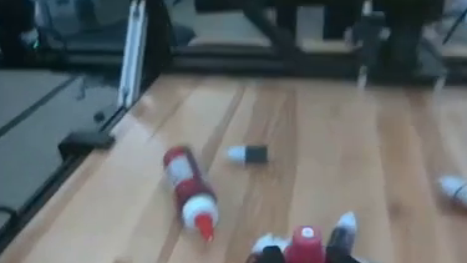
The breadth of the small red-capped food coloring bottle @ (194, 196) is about 3.3 centimeters.
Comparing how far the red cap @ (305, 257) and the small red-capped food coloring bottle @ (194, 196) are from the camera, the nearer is the red cap.
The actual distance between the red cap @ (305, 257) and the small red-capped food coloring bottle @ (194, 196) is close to 24.6 centimeters.
